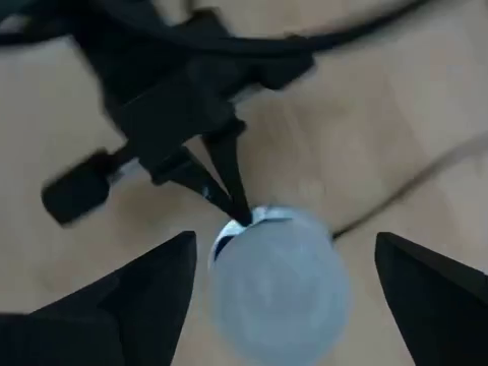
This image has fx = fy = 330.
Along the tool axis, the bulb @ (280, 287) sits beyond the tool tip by 6 millimeters.
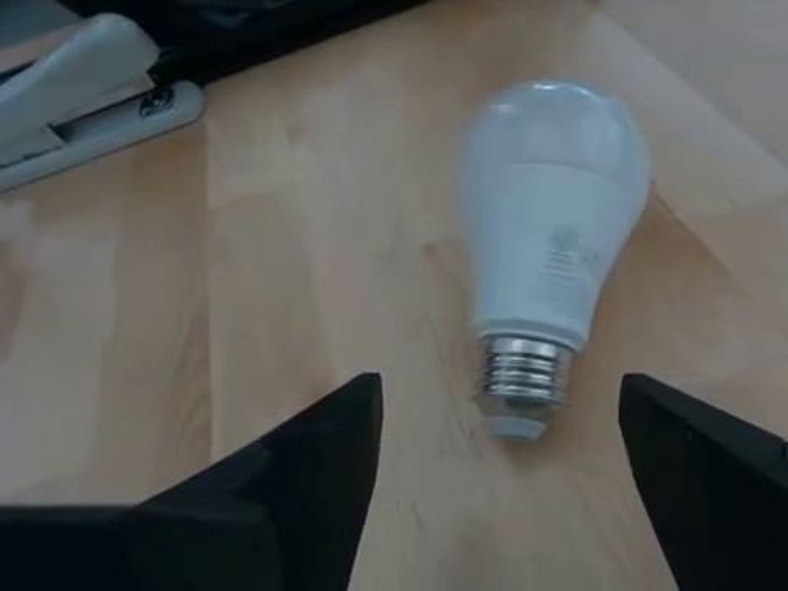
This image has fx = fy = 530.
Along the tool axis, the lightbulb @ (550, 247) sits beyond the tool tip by 43 millimeters.
